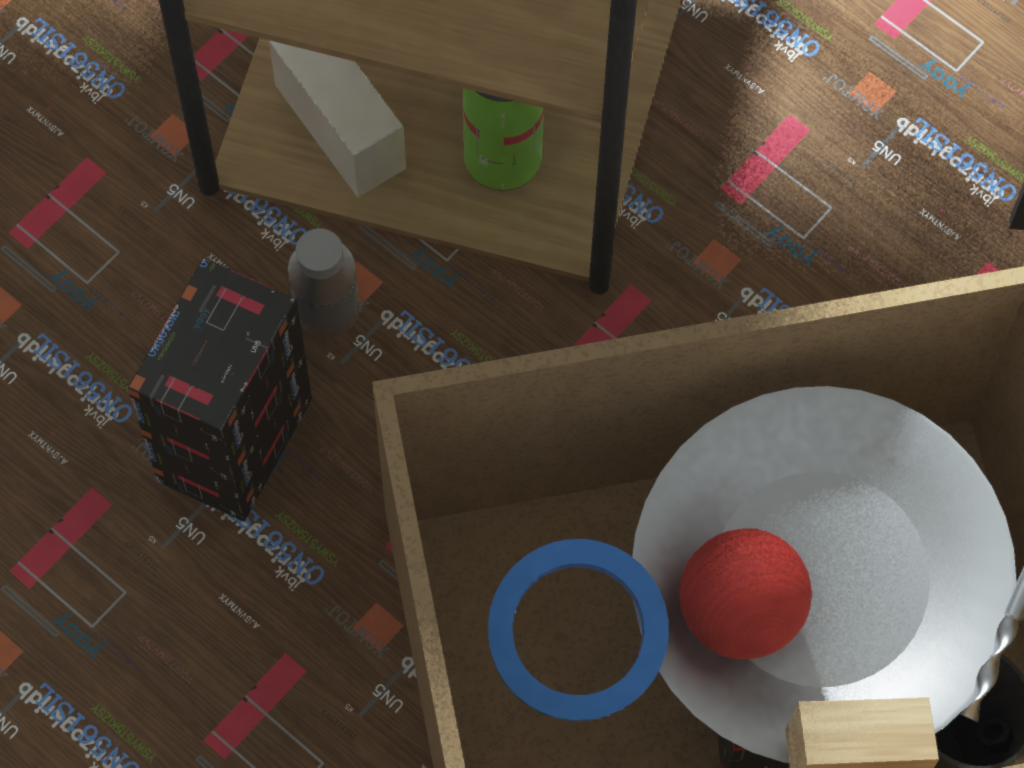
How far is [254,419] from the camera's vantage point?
67.10 inches

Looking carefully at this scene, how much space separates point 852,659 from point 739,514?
4.27 inches

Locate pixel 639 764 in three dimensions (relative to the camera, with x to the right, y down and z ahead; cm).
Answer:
(8.0, 23.8, 172.8)

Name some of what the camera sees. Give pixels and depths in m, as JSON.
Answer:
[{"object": "box", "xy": [222, 389], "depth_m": 1.654}]

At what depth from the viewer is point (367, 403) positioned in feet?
5.986

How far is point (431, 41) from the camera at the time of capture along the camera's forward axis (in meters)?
1.663

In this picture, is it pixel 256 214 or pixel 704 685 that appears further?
pixel 256 214

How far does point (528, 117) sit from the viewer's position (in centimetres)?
178.9

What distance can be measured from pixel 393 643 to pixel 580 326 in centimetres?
25.2

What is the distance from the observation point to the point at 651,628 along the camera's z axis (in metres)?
1.590

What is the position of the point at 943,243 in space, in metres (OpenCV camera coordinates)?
(0.292, -0.095, 1.873)

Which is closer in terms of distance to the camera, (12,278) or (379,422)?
(379,422)

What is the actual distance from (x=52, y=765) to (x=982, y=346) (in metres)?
0.634

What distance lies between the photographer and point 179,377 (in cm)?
165.6

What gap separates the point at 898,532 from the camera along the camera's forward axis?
1.643m

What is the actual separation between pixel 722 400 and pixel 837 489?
0.097 metres

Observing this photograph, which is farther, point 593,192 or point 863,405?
point 593,192

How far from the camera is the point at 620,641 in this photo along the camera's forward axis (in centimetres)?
175.9
